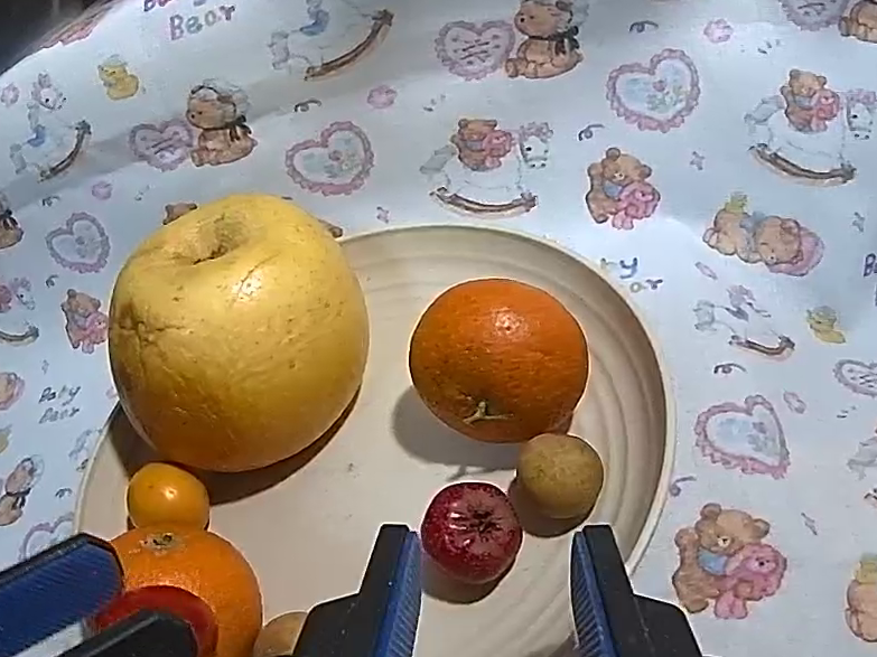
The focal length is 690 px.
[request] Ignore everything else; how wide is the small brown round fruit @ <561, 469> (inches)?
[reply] 0.9
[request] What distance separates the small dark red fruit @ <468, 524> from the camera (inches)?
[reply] 6.7
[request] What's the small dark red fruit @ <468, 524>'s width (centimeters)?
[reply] 2.5
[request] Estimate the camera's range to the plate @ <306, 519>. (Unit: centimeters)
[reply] 20.5
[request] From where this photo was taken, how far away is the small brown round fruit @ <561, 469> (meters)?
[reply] 0.175
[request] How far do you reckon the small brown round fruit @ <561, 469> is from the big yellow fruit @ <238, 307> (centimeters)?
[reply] 9.8
